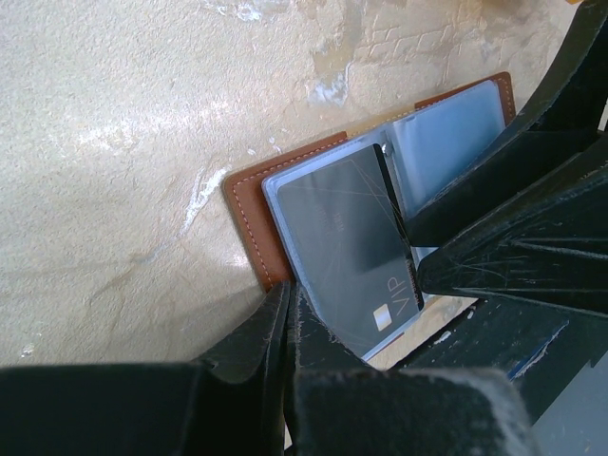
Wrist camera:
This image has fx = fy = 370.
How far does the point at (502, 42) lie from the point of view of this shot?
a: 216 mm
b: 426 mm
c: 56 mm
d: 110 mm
a
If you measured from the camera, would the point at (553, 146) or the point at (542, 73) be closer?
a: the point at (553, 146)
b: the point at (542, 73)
a
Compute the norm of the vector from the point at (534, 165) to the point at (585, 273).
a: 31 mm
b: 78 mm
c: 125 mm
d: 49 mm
d
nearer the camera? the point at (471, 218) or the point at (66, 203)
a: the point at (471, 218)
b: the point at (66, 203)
b
